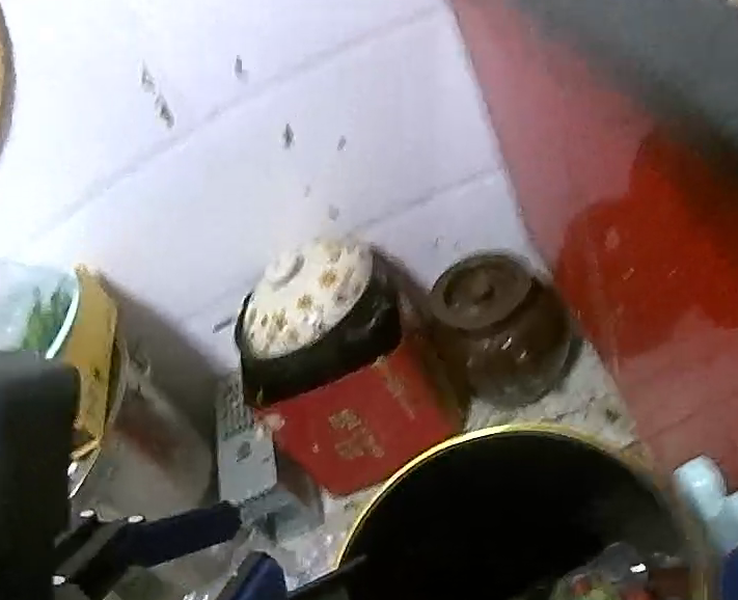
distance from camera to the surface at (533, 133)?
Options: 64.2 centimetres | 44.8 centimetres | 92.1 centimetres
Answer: 64.2 centimetres
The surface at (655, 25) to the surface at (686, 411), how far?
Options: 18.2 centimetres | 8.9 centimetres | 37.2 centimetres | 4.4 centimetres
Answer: 37.2 centimetres
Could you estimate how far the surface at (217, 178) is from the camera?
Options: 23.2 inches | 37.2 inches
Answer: 37.2 inches
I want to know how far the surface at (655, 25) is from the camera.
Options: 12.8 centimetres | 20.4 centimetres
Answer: 20.4 centimetres
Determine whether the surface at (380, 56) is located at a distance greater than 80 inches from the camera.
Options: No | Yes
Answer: No
